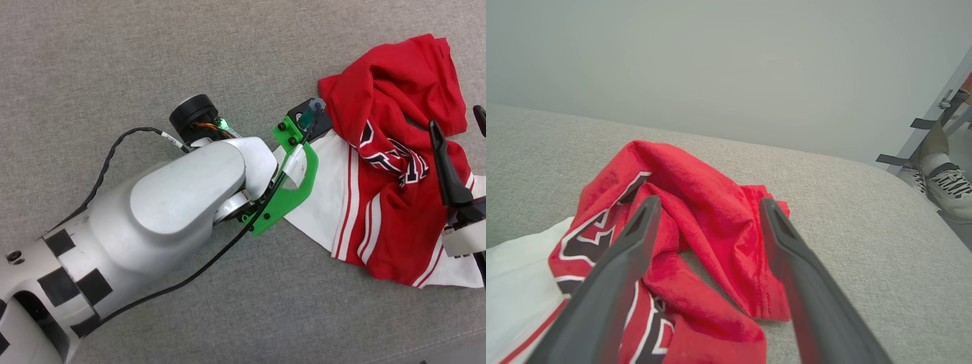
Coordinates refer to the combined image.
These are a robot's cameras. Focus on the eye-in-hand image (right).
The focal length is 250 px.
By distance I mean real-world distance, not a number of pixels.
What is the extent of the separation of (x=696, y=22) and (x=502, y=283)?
0.466 meters

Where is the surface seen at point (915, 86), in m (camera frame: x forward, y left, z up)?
(0.490, -0.345, 0.178)

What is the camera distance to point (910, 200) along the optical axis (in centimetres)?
34.7

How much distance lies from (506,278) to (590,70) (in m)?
0.485

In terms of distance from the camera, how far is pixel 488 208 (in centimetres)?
18.0

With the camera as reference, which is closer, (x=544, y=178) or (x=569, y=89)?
(x=544, y=178)

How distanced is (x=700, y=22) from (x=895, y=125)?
1.432 feet

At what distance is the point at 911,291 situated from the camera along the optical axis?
22.0 centimetres

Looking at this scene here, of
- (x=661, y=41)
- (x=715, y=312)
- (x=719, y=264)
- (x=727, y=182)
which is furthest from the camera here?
(x=661, y=41)

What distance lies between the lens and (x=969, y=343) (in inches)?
7.64

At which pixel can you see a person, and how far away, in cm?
(954, 190), 82.7 cm

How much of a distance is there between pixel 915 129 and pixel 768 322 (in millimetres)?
557

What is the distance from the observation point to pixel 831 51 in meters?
0.458

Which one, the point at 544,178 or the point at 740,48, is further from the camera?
the point at 740,48

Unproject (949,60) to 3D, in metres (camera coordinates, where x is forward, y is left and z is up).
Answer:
(0.459, -0.384, 0.213)

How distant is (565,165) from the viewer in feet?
0.791

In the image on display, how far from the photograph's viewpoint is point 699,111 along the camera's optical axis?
0.538 metres

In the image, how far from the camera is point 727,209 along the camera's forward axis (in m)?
0.183
